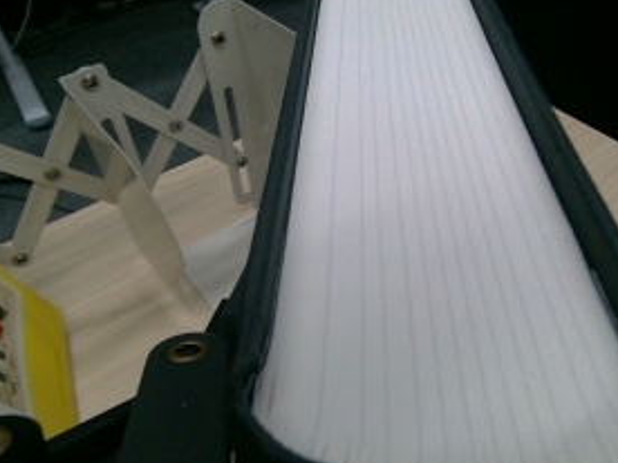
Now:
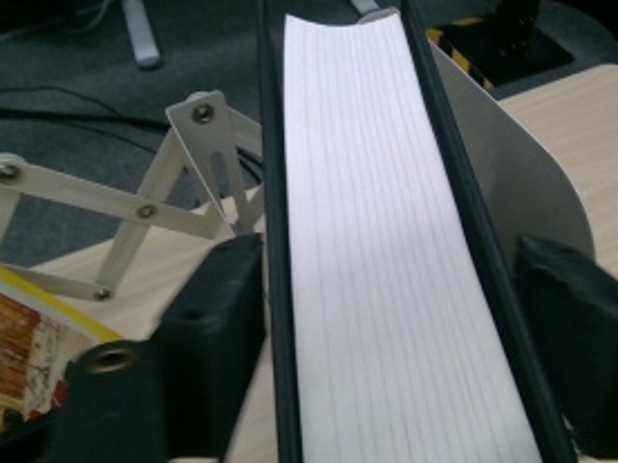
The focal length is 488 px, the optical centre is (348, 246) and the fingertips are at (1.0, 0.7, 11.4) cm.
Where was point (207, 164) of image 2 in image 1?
[101, 127]
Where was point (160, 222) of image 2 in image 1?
[66, 185]
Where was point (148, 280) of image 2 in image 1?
[58, 263]
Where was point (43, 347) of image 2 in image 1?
out of view
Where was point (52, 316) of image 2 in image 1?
out of view
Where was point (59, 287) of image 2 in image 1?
out of view
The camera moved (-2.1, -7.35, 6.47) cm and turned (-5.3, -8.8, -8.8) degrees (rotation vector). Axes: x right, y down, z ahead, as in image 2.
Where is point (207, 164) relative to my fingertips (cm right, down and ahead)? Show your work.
Same point in image 1: (101, 127)
Lens distortion: small
Without the rotation = (101, 127) rotated by (5.3, 8.8, 8.8) degrees = (206, 57)
Shift in y = 57 − 164 = -107 px
Pixels from centre = 57 − 246 = -189 px
Depth = (focal length × move down − pixels from centre × move ahead) ÷ shift = (488 × (-7.35) − (-189) × 6.47) ÷ (-107) = (-3586.8 − (-1222.83)) ÷ (-107) = -2363.97 ÷ (-107) = 22.1 cm
Right of the camera = (x − centre x) × depth ÷ focal length = (207 − 348) × 22.1 ÷ 488 = -6.4 cm
Down from the camera = (y − centre y) × depth ÷ focal length = (164 − 246) × 22.1 ÷ 488 = -3.7 cm
From the fingertips = (right, down, depth) − fingertips = (-6.4, -3.7, 22.1) − (1.0, 0.7, 11.4) = (-7.4, -4.4, 10.7) cm
Would closing now pinch that exact spot? no
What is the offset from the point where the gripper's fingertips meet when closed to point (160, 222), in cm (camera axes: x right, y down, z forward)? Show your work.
Same point in image 1: (66, 185)
Lens distortion: small
Without the rotation = (66, 185) rotated by (5.3, 8.8, 8.8) degrees = (169, 110)
Shift in y = 110 − 222 = -112 px
Pixels from centre = 110 − 246 = -136 px
Depth = (focal length × move down − pixels from centre × move ahead) ÷ shift = (488 × (-7.35) − (-136) × 6.47) ÷ (-112) = (-3586.8 − (-879.92)) ÷ (-112) = -2706.88 ÷ (-112) = 24.2 cm
Right of the camera = (x − centre x) × depth ÷ focal length = (160 − 348) × 24.2 ÷ 488 = -9.3 cm
Down from the camera = (y − centre y) × depth ÷ focal length = (222 − 246) × 24.2 ÷ 488 = -1.2 cm
From the fingertips = (right, down, depth) − fingertips = (-9.3, -1.2, 24.2) − (1.0, 0.7, 11.4) = (-10.3, -1.9, 12.8) cm
Would closing now pinch that exact spot? no
